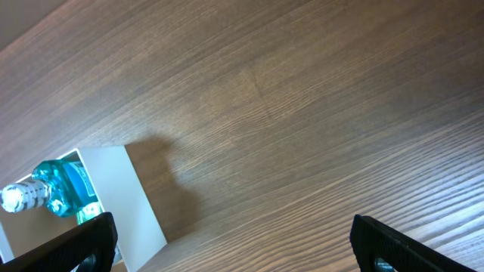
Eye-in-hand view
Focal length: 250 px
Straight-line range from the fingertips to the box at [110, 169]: 32.9 cm.
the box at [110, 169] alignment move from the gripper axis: 19.4 cm left / 12.5 cm down.
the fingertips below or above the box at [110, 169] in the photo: Below.
